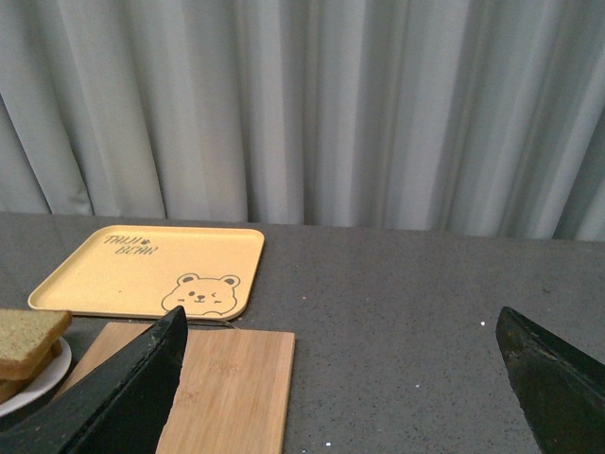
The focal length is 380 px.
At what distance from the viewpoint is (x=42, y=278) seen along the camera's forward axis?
23.07 inches

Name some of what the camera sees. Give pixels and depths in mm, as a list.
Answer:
- yellow bear tray (143, 269): 602 mm

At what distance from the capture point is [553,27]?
21.13 inches

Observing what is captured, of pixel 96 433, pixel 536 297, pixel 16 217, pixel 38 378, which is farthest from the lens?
pixel 16 217

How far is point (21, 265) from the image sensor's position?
0.617 metres

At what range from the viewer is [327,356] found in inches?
17.62

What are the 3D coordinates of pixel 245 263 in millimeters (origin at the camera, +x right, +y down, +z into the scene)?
(-93, 51, 610)

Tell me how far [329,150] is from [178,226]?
12.62 inches

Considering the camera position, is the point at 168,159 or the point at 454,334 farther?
the point at 168,159

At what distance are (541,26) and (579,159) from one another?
230 millimetres

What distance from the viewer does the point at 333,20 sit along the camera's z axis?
0.578 m

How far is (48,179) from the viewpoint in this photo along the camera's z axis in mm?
703

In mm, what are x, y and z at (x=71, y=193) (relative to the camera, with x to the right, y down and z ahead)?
(-450, -74, 726)

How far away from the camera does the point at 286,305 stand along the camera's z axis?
526 millimetres

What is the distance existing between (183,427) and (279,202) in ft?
1.458

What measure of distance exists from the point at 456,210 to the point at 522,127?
0.623 ft

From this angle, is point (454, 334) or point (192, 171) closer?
point (454, 334)

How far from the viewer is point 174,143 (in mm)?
668
